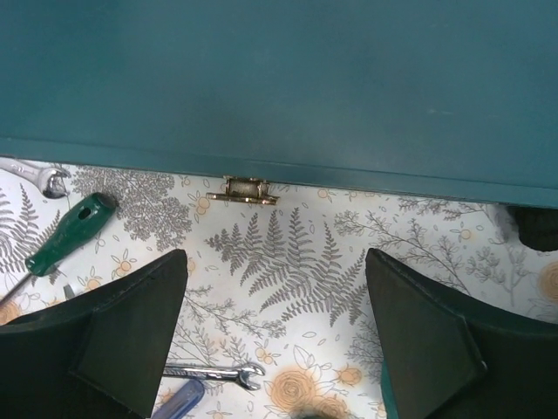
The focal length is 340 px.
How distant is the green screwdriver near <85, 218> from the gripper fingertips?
21.3 cm.
